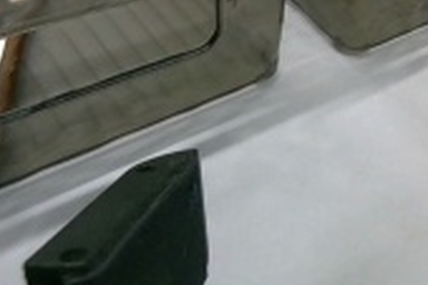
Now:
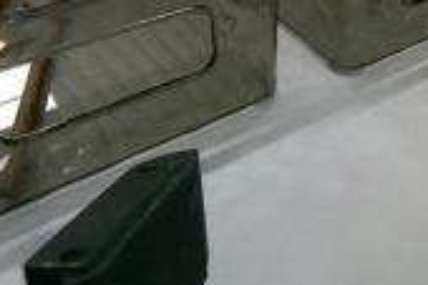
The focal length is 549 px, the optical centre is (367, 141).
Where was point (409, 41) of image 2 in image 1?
[417, 22]
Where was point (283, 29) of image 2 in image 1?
[289, 5]
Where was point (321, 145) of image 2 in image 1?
[324, 131]
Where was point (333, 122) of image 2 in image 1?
[337, 106]
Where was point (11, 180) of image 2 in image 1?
out of view
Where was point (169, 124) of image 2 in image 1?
[164, 103]
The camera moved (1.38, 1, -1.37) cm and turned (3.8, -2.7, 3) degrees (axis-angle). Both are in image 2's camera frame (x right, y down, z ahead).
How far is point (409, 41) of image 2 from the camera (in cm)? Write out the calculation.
Match in image 1: (417, 22)
Lens distortion: small
Without the rotation = (417, 22) rotated by (-3.8, 2.7, -3) degrees = (437, 56)
Disparity in x = 437 − 409 = 28 px
Pixels from centre = 437 − 367 = 70 px
Depth = (focal length × move right − pixels from centre × move ahead) ÷ disparity = (549 × 1.38 − 70 × (-1.37)) ÷ 28 = (757.62 − (-95.9)) ÷ 28 = 853.52 ÷ 28 = 30.5 cm
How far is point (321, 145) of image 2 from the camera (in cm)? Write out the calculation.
Match in image 1: (324, 131)
Lens distortion: small
Without the rotation = (324, 131) rotated by (-3.8, 2.7, -3) degrees = (350, 169)
Disparity in x = 350 − 321 = 29 px
Pixels from centre = 350 − 367 = -17 px
Depth = (focal length × move right − pixels from centre × move ahead) ÷ disparity = (549 × 1.38 − (-17) × (-1.37)) ÷ 29 = (757.62 − 23.29) ÷ 29 = 734.33 ÷ 29 = 25.3 cm
